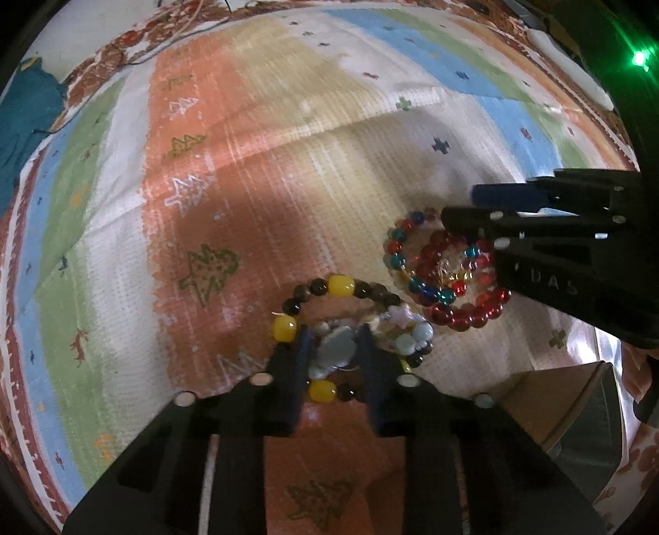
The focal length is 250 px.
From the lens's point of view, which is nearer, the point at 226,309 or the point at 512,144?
the point at 226,309

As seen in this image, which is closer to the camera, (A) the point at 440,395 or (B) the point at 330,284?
(A) the point at 440,395

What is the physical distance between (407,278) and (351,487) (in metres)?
0.13

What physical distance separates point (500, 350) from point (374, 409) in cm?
11.2

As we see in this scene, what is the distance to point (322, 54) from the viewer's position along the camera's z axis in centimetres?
21.3

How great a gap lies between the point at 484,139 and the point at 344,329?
205 mm

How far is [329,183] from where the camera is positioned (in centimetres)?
15.8

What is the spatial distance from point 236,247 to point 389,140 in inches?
5.26

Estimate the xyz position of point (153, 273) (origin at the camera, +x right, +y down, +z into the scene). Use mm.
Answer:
(-116, 1, 133)

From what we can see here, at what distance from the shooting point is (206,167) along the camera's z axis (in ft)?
0.52

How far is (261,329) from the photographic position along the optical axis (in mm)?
129

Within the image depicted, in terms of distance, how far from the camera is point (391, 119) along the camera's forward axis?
0.582ft

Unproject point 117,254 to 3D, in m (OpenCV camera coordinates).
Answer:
(-0.158, -0.012, 0.134)

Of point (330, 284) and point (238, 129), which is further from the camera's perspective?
point (238, 129)

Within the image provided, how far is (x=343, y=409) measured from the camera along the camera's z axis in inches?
4.69

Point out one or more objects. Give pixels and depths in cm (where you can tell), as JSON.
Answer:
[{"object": "pale oval charm", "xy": [338, 350], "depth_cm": 11.7}, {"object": "multicolour bead bracelet", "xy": [395, 246]}, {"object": "striped cloth", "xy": [246, 185], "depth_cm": 15.5}]

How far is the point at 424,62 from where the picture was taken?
221mm

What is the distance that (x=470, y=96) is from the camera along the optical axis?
0.19 meters
